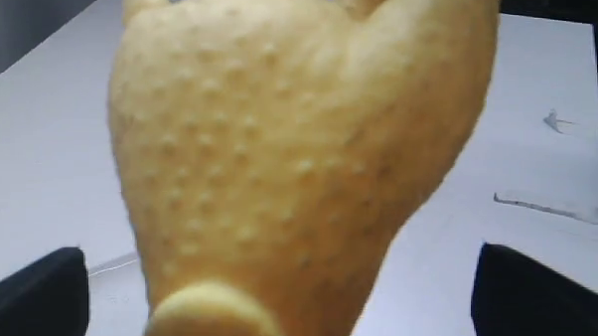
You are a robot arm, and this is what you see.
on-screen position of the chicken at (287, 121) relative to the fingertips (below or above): above
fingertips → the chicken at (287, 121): 5.6 centimeters
